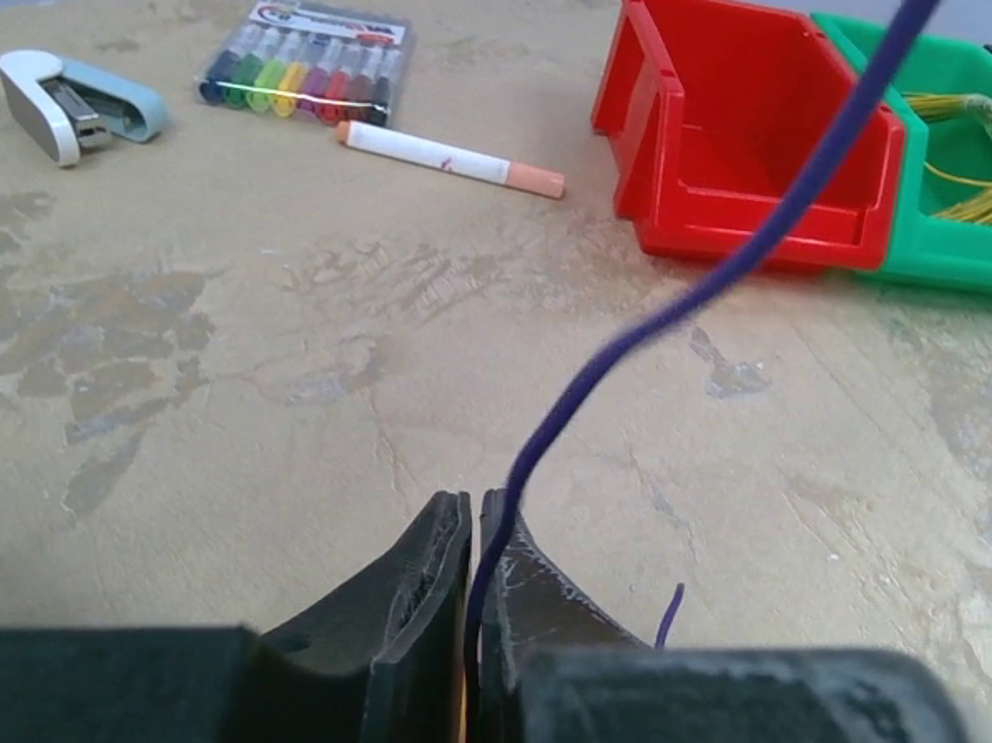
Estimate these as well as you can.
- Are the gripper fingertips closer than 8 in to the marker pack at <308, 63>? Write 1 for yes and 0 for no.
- 0
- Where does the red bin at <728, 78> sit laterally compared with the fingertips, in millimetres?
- I'd say 142 mm to the right.
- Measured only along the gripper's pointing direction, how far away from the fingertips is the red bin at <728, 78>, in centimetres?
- Looks like 35.5 cm.
